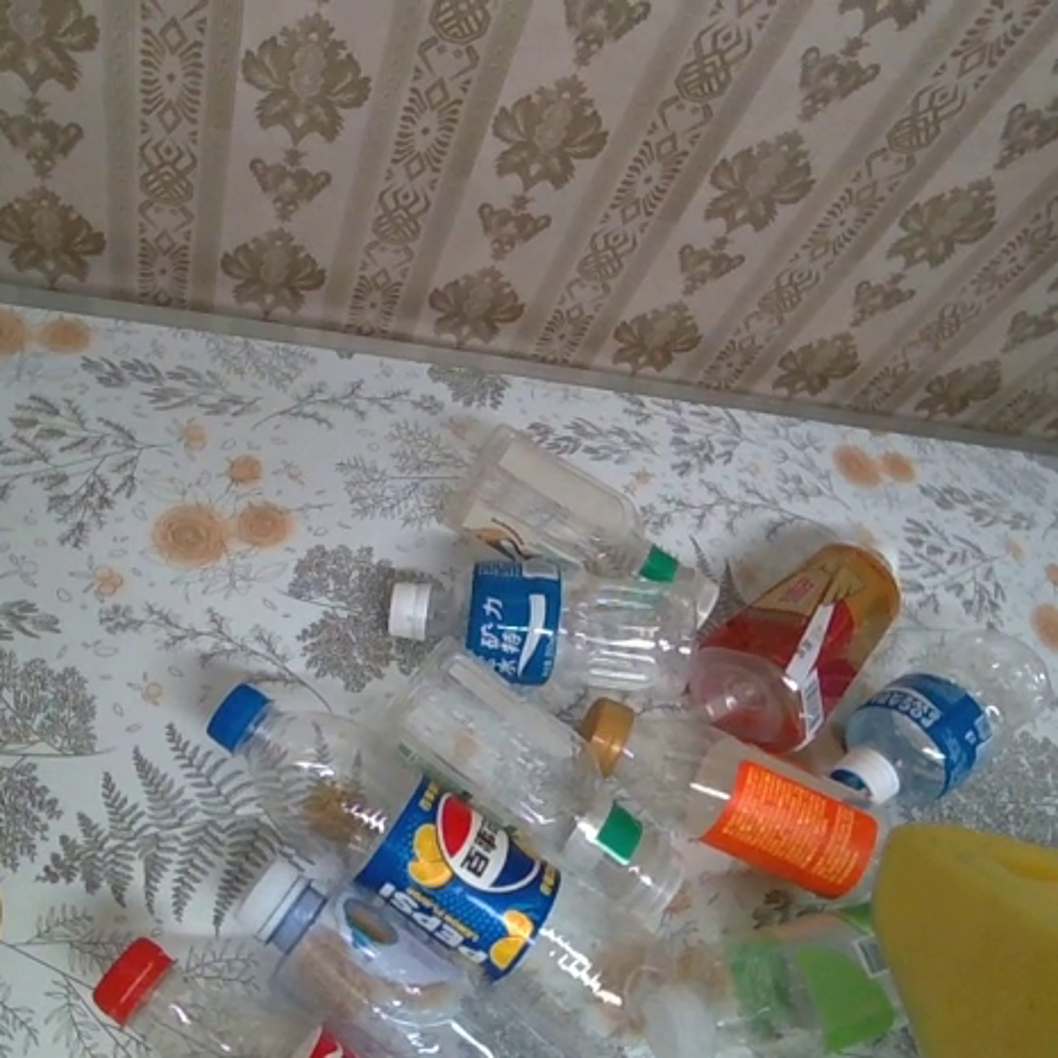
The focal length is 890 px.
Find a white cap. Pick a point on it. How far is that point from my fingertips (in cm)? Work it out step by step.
Where the fingertips would meet: pixel (433, 869), depth ≈ 9.4 cm
White cap: pixel (677, 1020), depth ≈ 40.4 cm
Forward = object depth - fingertip depth = 40.4 - 9.4 = 31.0 cm
Right of the fingertips ≈ 11.8 cm
Down from the fingertips ≈ 18.4 cm
Straight-line distance = √(forward² + right² + down²) = √(31.0² + 11.8² + 18.4²) = 37.9 cm
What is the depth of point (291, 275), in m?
0.589
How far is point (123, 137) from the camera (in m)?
0.498
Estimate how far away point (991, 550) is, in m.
0.667
